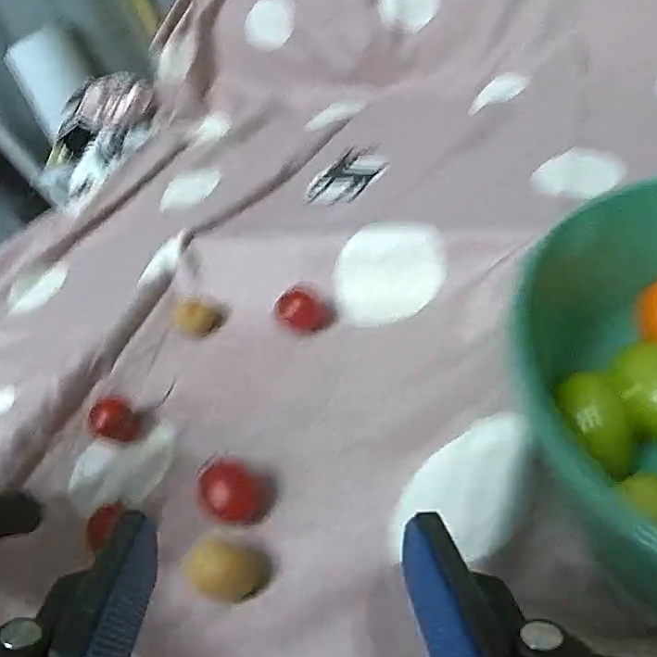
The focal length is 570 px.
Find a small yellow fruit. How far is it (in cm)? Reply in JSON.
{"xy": [226, 572], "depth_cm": 22.0}
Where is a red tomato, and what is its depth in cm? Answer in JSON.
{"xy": [232, 493], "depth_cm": 24.9}
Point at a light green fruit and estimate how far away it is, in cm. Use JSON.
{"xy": [597, 417], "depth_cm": 19.1}
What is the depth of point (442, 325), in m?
0.304
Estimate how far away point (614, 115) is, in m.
0.392
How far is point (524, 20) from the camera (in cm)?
46.6
